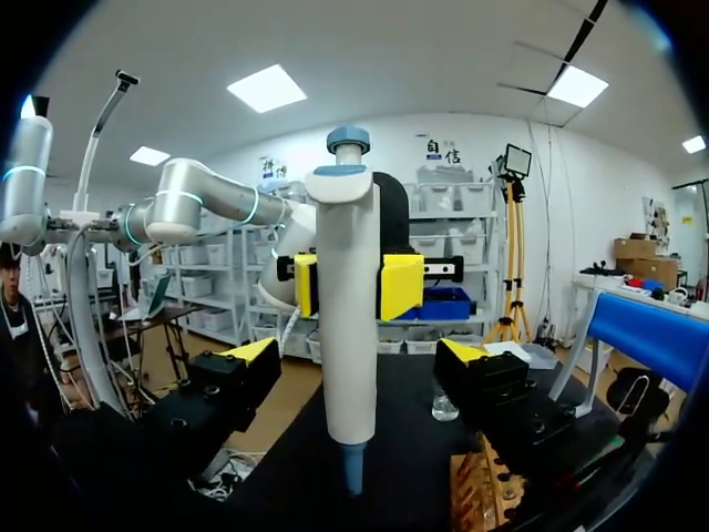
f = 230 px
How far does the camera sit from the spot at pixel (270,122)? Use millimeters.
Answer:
2296 millimeters
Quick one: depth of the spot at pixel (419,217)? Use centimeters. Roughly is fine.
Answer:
175 centimeters
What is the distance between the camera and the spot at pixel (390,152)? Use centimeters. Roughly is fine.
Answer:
230 centimeters
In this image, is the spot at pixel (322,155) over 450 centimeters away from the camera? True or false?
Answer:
False
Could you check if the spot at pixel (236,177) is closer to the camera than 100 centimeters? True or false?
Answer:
False
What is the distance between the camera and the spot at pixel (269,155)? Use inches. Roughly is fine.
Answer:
104 inches
